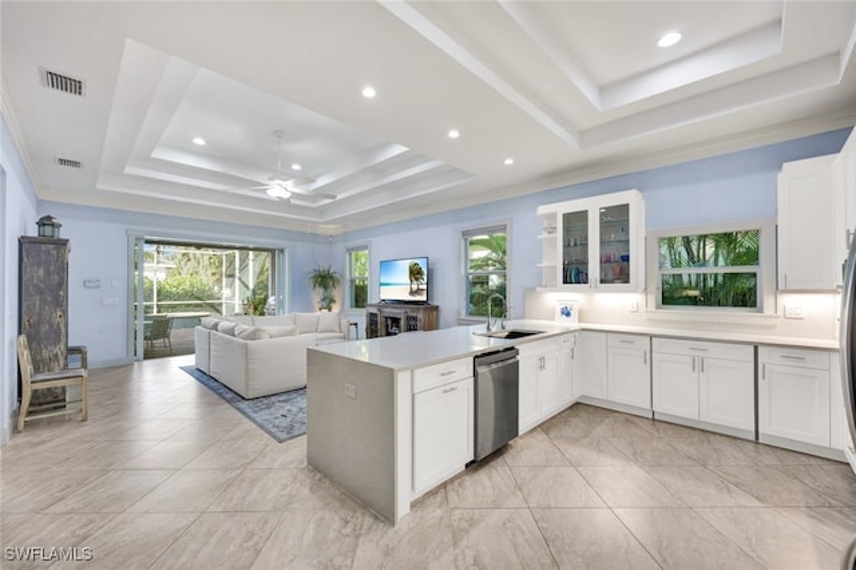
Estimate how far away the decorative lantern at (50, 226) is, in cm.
412.1
